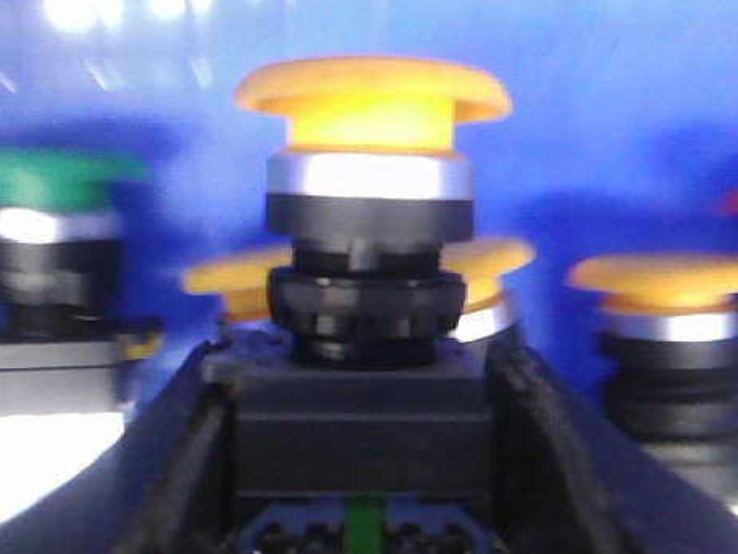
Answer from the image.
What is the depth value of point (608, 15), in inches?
7.8 in
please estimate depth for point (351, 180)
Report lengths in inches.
4.0 in
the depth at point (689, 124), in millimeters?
200 mm
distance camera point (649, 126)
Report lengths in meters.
0.200 m
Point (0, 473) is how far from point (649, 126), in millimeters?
173 mm
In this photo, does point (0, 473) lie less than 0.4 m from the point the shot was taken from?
yes
